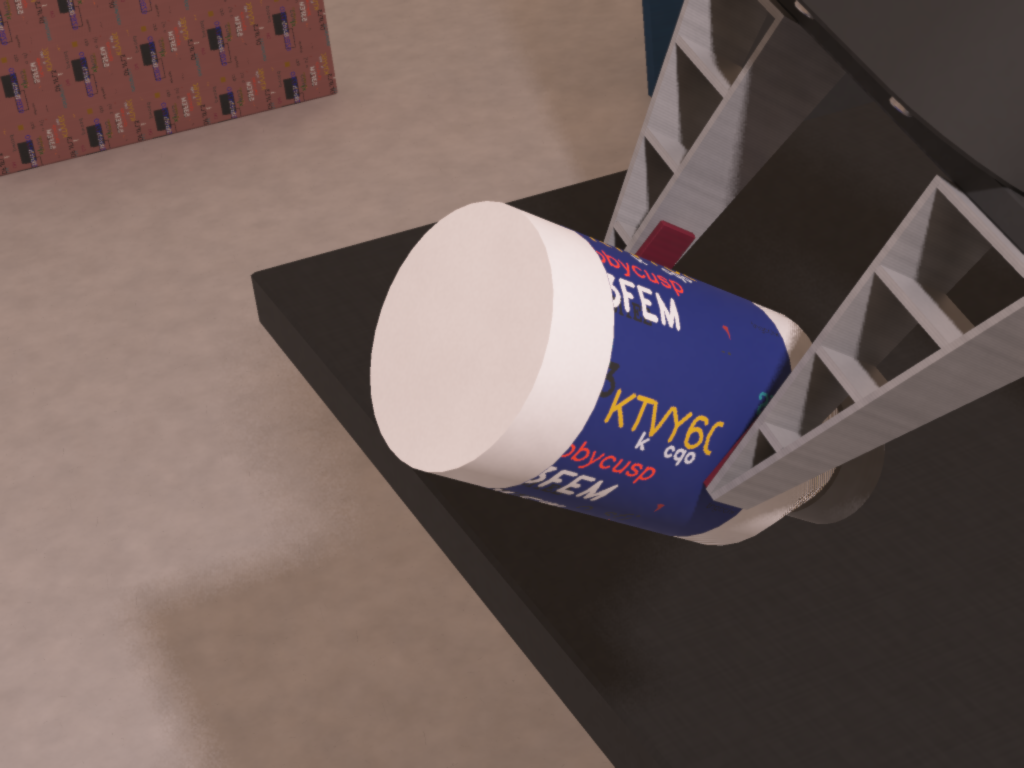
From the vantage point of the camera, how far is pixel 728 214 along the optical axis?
2.924ft

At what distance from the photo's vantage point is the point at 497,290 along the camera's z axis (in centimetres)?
32.4

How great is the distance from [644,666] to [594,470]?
26.9 cm

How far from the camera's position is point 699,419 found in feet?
1.10

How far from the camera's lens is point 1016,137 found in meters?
0.30

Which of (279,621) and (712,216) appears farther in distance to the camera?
(279,621)

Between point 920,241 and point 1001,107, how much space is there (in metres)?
0.03

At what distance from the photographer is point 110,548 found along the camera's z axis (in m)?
2.25

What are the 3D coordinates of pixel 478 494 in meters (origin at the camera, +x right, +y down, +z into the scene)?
(-0.013, 0.042, 0.688)

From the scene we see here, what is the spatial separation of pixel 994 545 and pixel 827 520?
0.25 meters

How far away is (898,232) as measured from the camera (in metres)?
0.32

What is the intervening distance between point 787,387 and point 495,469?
56mm

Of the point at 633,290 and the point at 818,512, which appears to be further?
the point at 818,512

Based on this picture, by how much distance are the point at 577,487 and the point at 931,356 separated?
70 millimetres

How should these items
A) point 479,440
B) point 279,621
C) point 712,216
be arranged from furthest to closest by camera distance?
1. point 279,621
2. point 712,216
3. point 479,440

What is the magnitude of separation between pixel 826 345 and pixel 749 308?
0.04 meters

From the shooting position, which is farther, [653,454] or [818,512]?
[818,512]

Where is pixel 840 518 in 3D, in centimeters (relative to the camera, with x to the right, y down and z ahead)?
(7.2, 2.9, 39.2)

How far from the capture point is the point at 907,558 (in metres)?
0.62

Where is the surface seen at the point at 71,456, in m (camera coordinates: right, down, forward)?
(-0.604, 0.099, 2.460)

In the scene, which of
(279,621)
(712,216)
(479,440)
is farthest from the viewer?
(279,621)

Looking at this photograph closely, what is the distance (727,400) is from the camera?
339mm

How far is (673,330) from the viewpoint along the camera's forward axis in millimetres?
332
